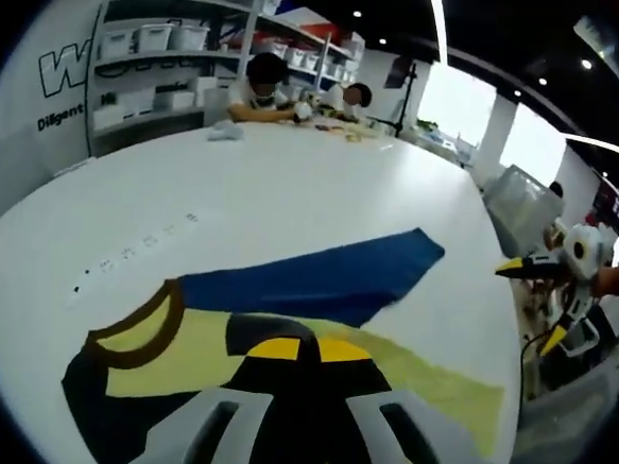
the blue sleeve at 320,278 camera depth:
28.3cm
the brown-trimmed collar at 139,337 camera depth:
16.0cm
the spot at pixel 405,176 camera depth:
73.2cm
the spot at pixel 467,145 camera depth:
402.4cm
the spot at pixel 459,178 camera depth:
100.4cm
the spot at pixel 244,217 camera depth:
36.6cm
